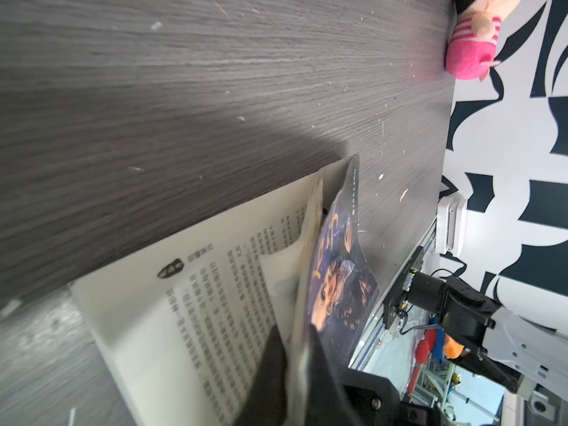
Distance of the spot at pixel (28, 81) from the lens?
approximately 0.079 m
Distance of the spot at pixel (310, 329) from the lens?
approximately 0.086 m
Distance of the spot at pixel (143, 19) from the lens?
approximately 0.095 m
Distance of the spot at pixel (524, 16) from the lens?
approximately 0.446 m
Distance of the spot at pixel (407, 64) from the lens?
approximately 0.292 m
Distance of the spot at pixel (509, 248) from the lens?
approximately 0.609 m
